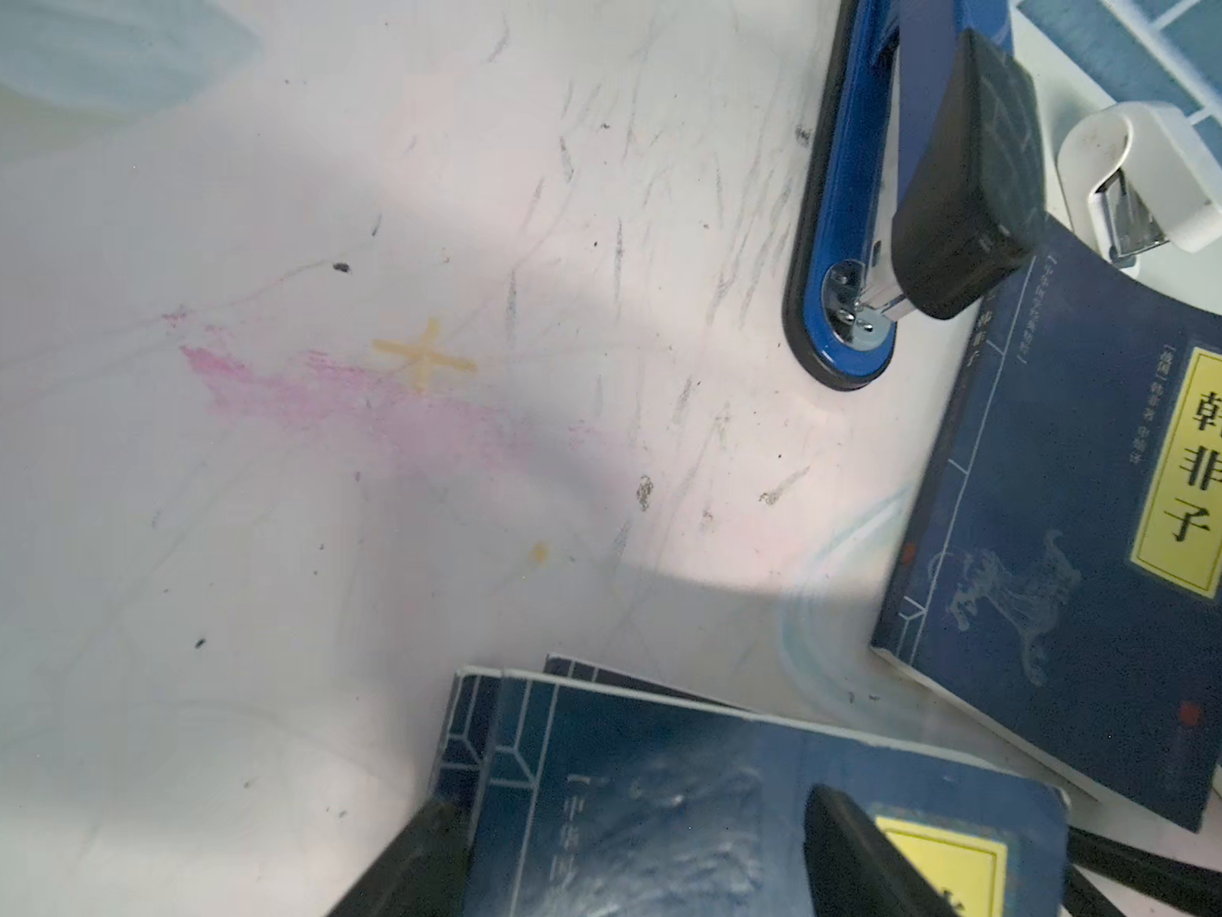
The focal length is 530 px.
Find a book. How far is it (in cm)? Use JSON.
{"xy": [1078, 588], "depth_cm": 19.0}
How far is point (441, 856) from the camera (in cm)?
8.0
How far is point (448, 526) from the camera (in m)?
0.130
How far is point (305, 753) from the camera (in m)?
0.115
